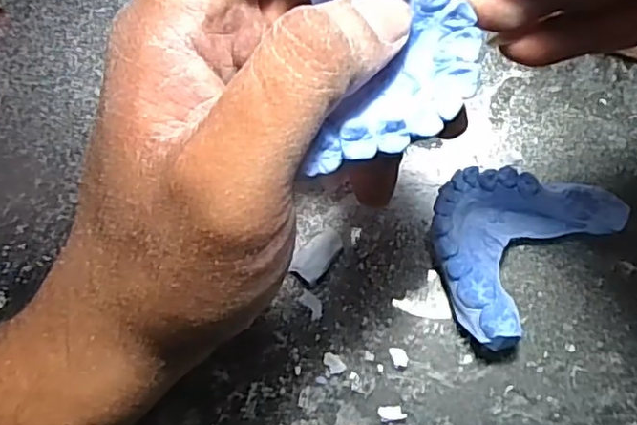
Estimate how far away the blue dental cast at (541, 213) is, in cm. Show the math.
Opposite edges: (612, 193), (474, 344)
Actual size: about 7.6 cm
Size in the image = sqrt((612 - 474)^2 + (344 - 193)^2) = 205 px
Focal length: about 610 px
Distance from the camera = focal length * actual size / size in the image = 610 * 7.6 / 205 = 22.6 cm
